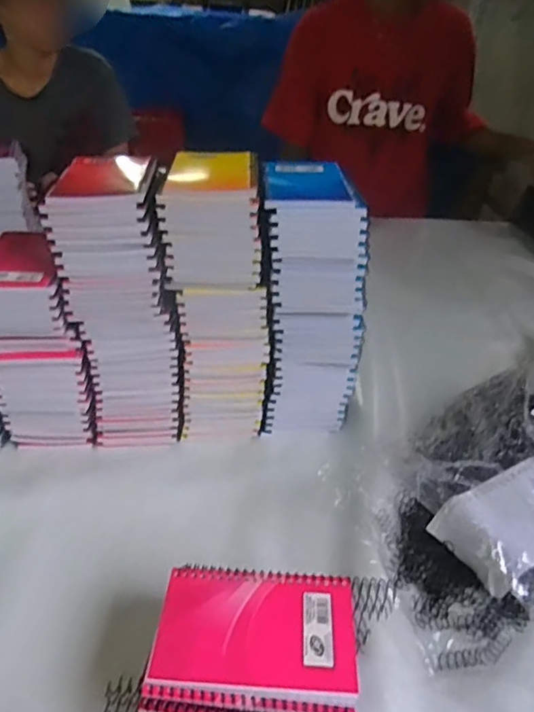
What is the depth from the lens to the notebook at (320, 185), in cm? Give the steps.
Opposite edges: (263, 198), (365, 206)
True size across the view ≈ 10.1 cm
Size in pixels = sqrt((365 - 263)^2 + (206 - 198)^2) = 102 px
Focal length ≈ 540 px
Depth = focal length * true size / size in pixels = 540 * 10.1 / 102 = 53.5 cm
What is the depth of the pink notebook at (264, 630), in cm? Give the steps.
Opposite edges: (154, 637), (356, 651)
True size across the view ≈ 13.5 cm
Size in pixels = sqrt((356 - 154)^2 + (651 - 637)^2) = 202 px
Depth = focal length * true size / size in pixels = 540 * 13.5 / 202 = 36.1 cm
